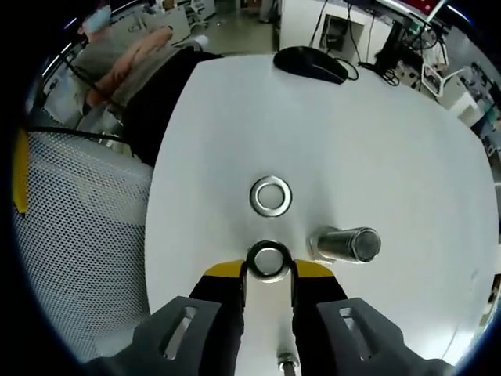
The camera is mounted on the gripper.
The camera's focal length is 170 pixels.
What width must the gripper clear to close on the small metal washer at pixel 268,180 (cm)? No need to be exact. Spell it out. Four centimetres.
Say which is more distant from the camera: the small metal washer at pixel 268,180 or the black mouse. The black mouse.
